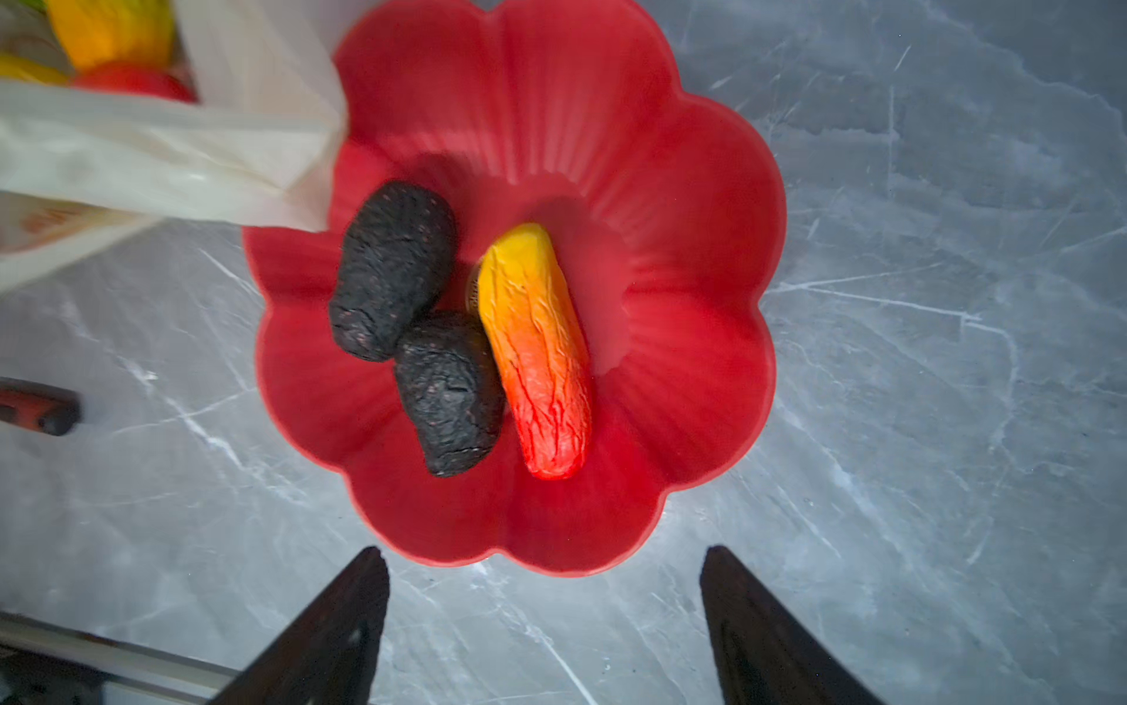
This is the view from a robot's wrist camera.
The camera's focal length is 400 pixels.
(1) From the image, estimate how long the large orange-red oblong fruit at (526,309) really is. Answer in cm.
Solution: 11.4 cm end to end.
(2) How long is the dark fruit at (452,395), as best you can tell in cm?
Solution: About 7.4 cm, I think.
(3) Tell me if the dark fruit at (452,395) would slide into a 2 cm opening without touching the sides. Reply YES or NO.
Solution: NO
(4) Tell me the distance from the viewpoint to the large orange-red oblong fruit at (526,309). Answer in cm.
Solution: Depth: 18.8 cm.
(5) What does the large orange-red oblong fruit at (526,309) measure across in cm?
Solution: About 4.4 cm across.
